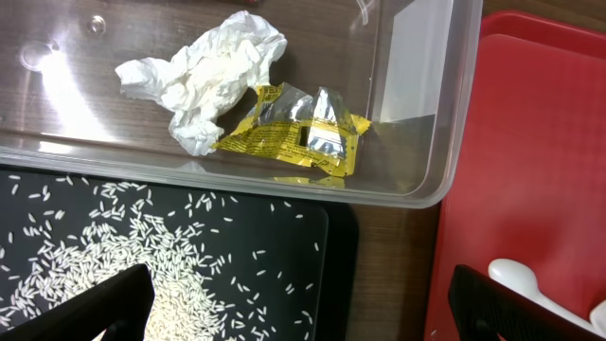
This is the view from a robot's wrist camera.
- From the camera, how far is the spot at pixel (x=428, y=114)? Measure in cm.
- around 17.4 cm
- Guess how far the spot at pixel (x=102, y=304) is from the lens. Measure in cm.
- around 7.2 cm
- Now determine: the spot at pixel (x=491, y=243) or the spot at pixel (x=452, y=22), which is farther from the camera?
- the spot at pixel (x=491, y=243)
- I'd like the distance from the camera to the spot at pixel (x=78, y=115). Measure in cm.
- around 20.7 cm
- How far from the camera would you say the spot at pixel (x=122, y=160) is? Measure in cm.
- around 18.7 cm
